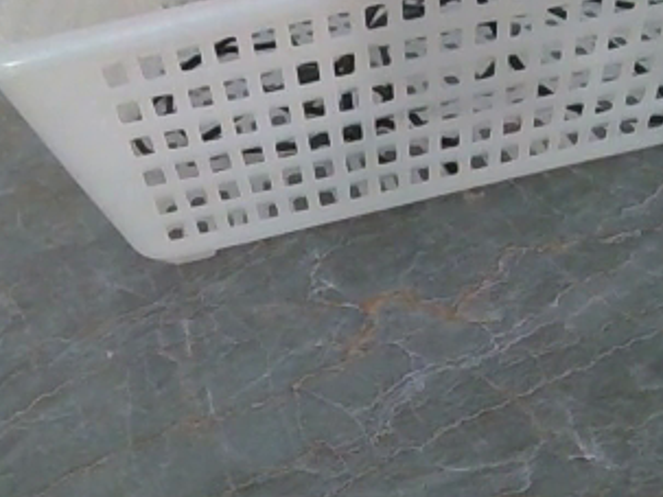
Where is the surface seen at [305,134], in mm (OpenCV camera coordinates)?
(-8, -35, 261)

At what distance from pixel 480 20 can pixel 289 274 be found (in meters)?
0.107

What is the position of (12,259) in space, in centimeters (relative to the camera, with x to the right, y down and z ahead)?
(-12.4, 0.4, 32.7)

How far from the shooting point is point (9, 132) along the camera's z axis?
41.2 centimetres

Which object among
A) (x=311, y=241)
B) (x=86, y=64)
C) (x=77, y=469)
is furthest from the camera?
(x=311, y=241)

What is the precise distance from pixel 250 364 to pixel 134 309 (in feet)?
0.174

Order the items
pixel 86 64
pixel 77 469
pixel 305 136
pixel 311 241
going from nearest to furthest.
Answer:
1. pixel 86 64
2. pixel 77 469
3. pixel 305 136
4. pixel 311 241

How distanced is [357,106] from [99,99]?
0.076 meters

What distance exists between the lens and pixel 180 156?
25.9 cm

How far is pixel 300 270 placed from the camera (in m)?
0.295

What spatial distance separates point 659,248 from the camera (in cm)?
27.5

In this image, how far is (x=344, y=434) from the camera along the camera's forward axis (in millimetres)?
237

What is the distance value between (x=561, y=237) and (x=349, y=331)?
0.258 feet

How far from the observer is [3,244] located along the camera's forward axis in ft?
1.103

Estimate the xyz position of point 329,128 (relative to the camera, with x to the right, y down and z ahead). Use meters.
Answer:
(-0.001, -0.037, 0.262)

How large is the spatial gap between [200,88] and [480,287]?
0.356ft

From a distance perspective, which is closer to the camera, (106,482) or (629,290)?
(106,482)

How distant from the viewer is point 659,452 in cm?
21.8

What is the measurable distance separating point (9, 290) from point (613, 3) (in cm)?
22.7

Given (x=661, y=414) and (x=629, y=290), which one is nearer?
(x=661, y=414)

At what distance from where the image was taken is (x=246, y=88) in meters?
0.244

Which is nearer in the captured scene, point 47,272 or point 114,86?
point 114,86

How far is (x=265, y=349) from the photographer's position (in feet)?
0.879
